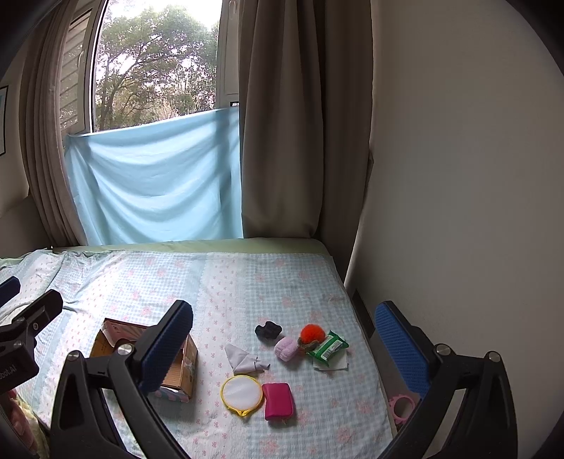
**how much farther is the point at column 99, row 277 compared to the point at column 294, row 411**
From the viewpoint, the point at column 99, row 277 is farther than the point at column 294, row 411 by approximately 33.2 cm.

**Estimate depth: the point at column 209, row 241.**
The distance from the camera to the point at column 209, row 241 comes out to 102.0 cm.

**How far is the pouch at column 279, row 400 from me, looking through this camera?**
The pouch at column 279, row 400 lies at roughly 41.2 cm from the camera.

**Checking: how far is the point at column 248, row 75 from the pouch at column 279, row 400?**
The segment joining the point at column 248, row 75 and the pouch at column 279, row 400 has a length of 106.4 cm.

